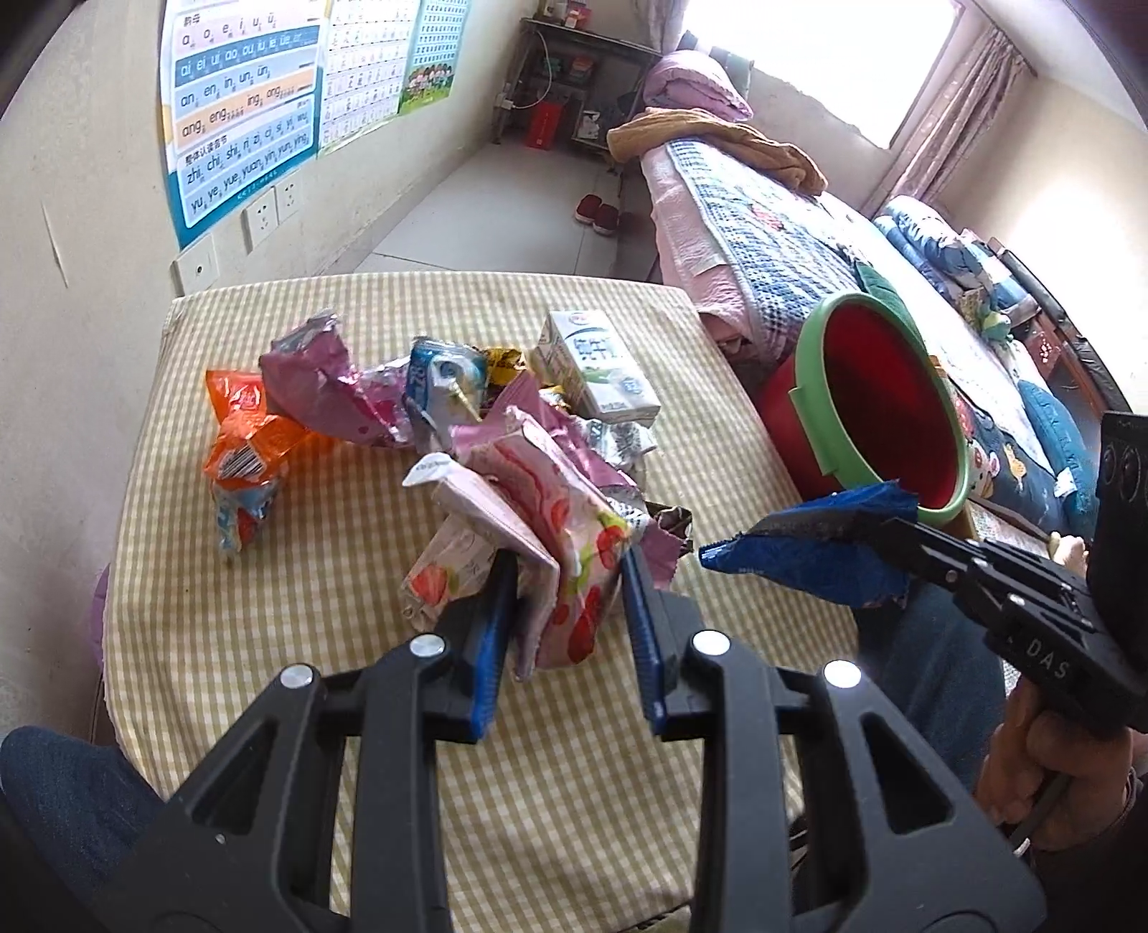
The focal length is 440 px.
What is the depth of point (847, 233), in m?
1.069
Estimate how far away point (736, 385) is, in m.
0.418
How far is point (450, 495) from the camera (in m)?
0.096
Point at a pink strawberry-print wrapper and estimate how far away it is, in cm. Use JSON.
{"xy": [560, 503], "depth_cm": 11.0}
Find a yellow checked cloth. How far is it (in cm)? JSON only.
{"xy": [572, 814], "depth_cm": 17.9}
